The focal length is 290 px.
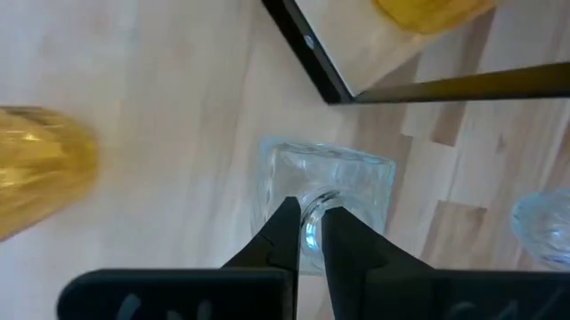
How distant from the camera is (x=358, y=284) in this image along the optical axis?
68 millimetres

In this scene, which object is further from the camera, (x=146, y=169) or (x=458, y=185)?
(x=458, y=185)

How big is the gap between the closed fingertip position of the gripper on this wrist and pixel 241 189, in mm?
87

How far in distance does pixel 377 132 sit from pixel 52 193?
0.607 ft

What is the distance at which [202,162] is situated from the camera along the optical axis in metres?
0.180

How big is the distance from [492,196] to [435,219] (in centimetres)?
5.0

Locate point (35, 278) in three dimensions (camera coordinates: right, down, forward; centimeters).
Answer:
(-15.4, 7.1, 17.5)

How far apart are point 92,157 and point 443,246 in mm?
249

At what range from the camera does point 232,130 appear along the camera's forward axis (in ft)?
0.589

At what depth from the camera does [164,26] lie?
164 mm

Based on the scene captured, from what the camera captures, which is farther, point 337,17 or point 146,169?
point 146,169

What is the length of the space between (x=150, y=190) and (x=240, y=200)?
5.6 centimetres

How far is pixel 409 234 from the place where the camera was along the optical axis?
21.3 cm

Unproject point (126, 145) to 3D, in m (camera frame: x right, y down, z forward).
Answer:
(-0.096, -0.010, 0.171)

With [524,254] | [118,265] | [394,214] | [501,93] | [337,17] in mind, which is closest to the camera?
[501,93]

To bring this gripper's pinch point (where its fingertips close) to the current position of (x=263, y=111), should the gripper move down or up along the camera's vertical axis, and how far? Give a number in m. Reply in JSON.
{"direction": "up", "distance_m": 0.051}

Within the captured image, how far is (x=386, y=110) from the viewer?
0.636ft

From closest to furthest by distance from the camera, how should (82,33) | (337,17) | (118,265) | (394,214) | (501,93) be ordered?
(501,93) → (337,17) → (82,33) → (118,265) → (394,214)

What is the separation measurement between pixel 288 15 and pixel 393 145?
4.26 inches

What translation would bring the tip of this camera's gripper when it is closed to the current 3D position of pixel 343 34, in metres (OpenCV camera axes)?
(0.017, -0.080, 0.026)

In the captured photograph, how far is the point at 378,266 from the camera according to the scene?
0.060 m

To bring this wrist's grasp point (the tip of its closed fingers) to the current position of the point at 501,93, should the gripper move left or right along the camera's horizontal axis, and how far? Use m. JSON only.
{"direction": "right", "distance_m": 0.037}

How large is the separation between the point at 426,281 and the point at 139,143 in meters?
0.172

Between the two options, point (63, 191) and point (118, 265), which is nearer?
point (63, 191)

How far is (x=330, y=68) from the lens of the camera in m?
0.142

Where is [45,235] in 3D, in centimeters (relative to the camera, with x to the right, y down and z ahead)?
(-14.5, 4.4, 17.2)

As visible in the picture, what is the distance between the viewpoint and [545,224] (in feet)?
0.635
